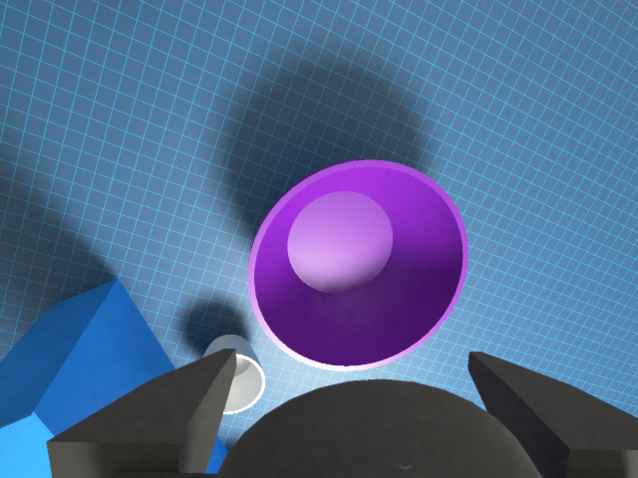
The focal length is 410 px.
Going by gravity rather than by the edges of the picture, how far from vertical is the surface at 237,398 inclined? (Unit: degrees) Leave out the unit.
10
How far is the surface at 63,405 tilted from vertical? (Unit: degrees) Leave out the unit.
0
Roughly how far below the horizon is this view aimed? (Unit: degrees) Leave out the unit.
68
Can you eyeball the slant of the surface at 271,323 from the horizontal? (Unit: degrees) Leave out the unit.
79
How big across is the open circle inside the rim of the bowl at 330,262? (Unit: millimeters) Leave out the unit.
119
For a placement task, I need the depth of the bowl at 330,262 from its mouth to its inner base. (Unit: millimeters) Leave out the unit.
50
